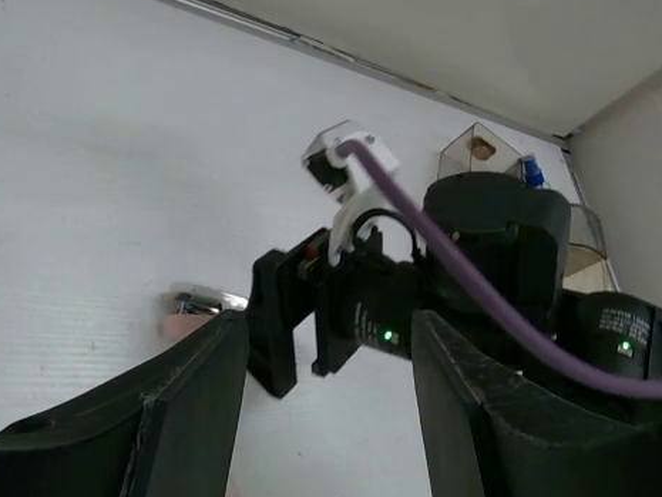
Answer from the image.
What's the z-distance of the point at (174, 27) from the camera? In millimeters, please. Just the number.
569

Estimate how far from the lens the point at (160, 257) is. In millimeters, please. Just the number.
448

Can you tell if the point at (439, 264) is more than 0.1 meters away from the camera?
Yes.

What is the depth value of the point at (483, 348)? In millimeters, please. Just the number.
294

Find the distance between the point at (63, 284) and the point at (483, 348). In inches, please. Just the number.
11.4

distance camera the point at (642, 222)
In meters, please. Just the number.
0.871

